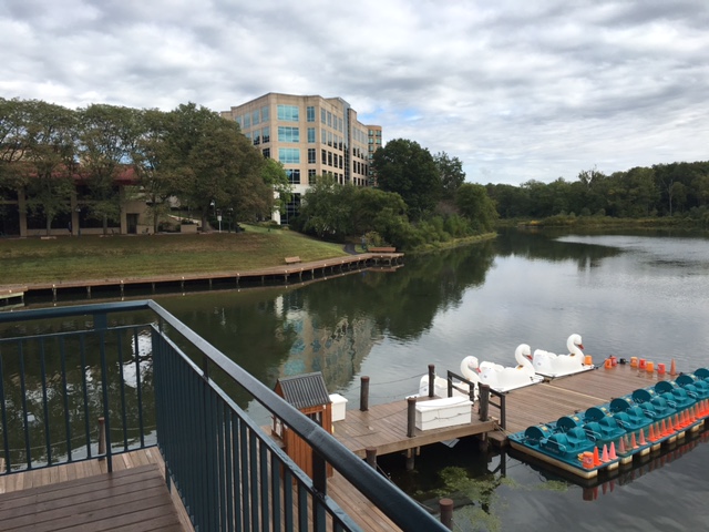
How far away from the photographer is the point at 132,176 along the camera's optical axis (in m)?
40.7

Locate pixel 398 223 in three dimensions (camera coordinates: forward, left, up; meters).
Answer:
(53.75, -4.52, 4.40)

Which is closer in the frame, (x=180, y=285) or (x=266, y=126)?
(x=180, y=285)

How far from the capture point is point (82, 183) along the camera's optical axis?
3884cm

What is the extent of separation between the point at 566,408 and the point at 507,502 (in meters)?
3.79

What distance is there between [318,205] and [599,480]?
45.0m

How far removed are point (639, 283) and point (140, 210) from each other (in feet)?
124

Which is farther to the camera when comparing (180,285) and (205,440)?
(180,285)

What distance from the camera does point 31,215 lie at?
38250mm

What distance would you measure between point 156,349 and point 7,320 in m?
1.04

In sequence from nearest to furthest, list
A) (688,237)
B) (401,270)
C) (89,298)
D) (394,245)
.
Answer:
(89,298) < (401,270) < (394,245) < (688,237)

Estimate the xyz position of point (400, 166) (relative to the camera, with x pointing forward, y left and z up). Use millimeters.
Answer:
(71062, -6275, 13533)

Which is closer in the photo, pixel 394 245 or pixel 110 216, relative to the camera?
pixel 110 216

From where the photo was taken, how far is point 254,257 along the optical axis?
3922 centimetres

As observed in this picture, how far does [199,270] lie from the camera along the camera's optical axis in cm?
3503

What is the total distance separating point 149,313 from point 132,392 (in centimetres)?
1188

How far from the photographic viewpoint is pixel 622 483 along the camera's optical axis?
10148 millimetres

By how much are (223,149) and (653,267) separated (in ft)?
109

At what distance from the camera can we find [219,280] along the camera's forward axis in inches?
1346

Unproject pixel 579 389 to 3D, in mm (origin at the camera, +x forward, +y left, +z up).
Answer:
(13914, -6025, -3301)

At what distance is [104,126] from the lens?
35.9 m

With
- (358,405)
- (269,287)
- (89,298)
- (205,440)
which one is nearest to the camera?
(205,440)

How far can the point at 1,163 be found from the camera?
32.0 meters
